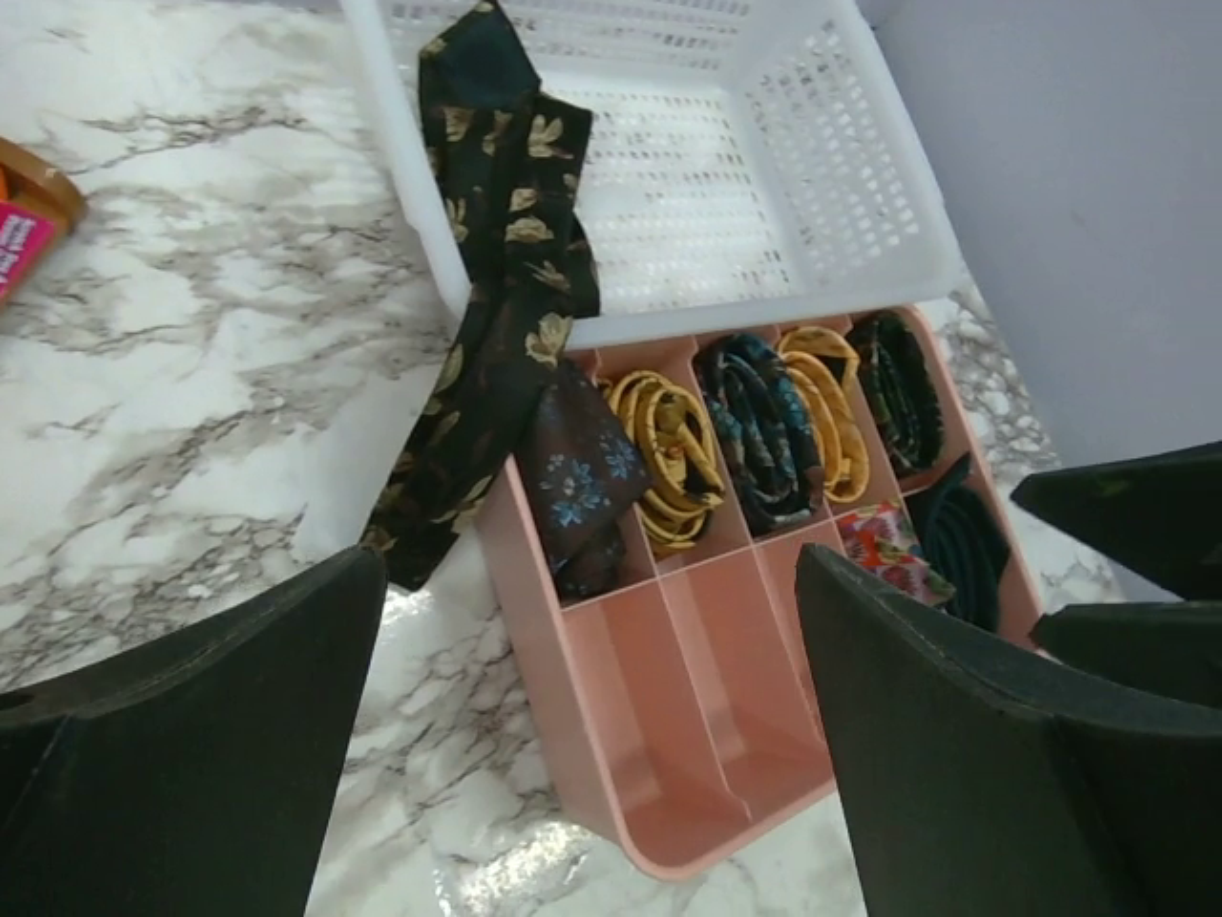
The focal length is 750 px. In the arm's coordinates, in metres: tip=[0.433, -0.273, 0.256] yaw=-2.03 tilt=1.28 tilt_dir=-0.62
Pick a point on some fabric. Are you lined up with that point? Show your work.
Fabric: at (760, 421)
Going straight down, the gripper lands at: (360, 668)
Gap right in the picture ≈ 0.191 m
Gap up in the picture ≈ 0.138 m
Picture right, in the arm's axes = (cos(yaw), sin(yaw)) = (cos(-2.03), sin(-2.03)) = (-0.443, -0.896)
Picture up, in the arm's axes = (-sin(yaw), cos(yaw)) = (0.896, -0.443)
Move = gap right × picture right + gap up × picture up = 0.191 × (-0.443, -0.896) + 0.138 × (0.896, -0.443) = (0.039, -0.232) m
Goal = tip + move = (0.433, -0.273) + (0.039, -0.232) = (0.472, -0.505) m
Distance to move = √(0.039² + (-0.232)²) = 0.235 m
Lined up (within 0.02 m)? 0.235 ≥ 0.02, so no
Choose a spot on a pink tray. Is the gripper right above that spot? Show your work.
Pink tray: at (669, 682)
Going straight down, the gripper lands at: (360, 668)
Gap right in the picture ≈ 0.136 m
Gap up in the picture ≈ -0.005 m
Picture right, in the arm's axes = (cos(yaw), sin(yaw)) = (cos(-2.03), sin(-2.03)) = (-0.443, -0.896)
Picture up, in the arm's axes = (-sin(yaw), cos(yaw)) = (0.896, -0.443)
Move = gap right × picture right + gap up × picture up = 0.136 × (-0.443, -0.896) + (-0.005) × (0.896, -0.443) = (-0.065, -0.120) m
Goal = tip + move = (0.433, -0.273) + (-0.065, -0.120) = (0.368, -0.393) m
Distance to move = √((-0.065)² + (-0.120)²) = 0.136 m
Lined up (within 0.02 m)? 0.136 ≥ 0.02, so no
